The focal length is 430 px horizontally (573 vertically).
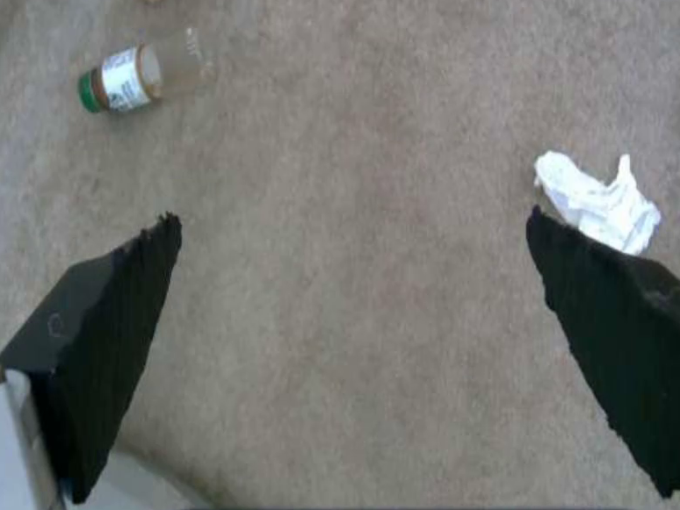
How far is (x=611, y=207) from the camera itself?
422mm

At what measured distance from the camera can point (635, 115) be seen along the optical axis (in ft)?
1.451

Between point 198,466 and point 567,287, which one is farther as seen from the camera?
point 198,466

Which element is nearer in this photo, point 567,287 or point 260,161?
point 567,287

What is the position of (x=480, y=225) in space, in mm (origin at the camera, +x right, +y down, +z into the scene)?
(144, -24, 449)

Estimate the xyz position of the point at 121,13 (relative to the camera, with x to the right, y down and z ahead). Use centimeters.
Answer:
(-30.6, -25.4, 57.5)

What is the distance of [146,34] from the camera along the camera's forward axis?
0.562 meters

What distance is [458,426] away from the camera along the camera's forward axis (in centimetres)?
42.2

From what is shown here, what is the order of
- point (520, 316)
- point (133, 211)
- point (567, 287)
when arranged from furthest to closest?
point (133, 211) > point (520, 316) > point (567, 287)

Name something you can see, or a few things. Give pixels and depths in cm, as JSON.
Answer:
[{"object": "crumpled white tissue", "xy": [598, 204], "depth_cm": 42.4}]

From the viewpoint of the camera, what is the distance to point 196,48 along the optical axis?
0.498m

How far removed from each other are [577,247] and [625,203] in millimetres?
382

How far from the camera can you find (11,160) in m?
0.565

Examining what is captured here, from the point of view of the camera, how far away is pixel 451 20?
49.1cm

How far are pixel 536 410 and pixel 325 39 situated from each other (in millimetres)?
379

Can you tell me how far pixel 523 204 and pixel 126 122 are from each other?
48.5 cm

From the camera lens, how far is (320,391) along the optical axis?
1.469 feet

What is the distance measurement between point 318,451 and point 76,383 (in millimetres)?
387
